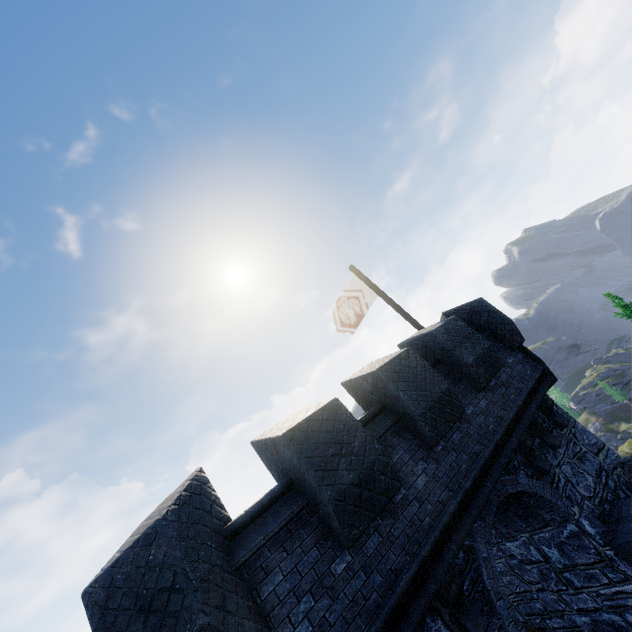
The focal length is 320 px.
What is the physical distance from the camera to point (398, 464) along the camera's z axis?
582 cm

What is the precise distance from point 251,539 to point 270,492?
670 mm

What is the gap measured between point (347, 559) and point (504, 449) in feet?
14.7

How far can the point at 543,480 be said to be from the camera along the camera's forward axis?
718cm

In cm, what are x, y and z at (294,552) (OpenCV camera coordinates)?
(-30, 330, 441)

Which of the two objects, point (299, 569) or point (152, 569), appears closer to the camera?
point (152, 569)

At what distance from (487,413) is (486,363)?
128cm

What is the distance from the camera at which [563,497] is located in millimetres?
6922

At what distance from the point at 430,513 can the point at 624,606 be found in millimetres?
5207

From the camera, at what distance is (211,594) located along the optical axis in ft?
11.6

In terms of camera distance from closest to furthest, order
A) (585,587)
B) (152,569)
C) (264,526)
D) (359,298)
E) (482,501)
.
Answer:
(152,569), (264,526), (482,501), (585,587), (359,298)

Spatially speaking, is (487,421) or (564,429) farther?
(564,429)

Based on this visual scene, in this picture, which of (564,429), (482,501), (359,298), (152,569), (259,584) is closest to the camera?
(152,569)

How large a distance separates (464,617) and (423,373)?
3.94m

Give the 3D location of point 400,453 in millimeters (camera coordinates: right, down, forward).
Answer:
(1600, 2611, 5988)

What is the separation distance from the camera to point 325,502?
14.9ft

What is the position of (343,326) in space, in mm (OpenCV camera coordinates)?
(1164, 445, 13547)

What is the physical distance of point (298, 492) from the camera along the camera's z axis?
4.98 meters

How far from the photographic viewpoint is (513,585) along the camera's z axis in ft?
33.5

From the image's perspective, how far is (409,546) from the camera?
193 inches

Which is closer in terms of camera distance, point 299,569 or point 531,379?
point 299,569

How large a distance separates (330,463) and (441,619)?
286 cm

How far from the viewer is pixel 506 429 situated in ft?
23.6
